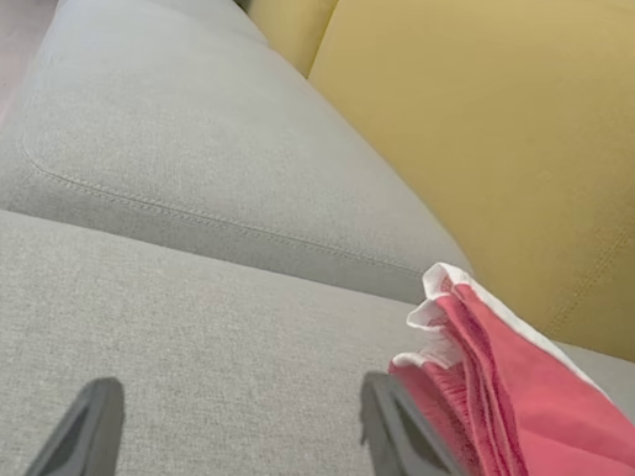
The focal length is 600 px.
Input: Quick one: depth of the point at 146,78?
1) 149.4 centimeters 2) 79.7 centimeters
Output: 2)
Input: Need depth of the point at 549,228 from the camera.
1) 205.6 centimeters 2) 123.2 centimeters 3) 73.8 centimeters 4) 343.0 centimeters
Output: 3)
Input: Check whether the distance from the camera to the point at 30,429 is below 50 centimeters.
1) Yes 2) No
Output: 1)
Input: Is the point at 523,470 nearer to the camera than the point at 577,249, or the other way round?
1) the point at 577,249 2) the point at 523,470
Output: 2)
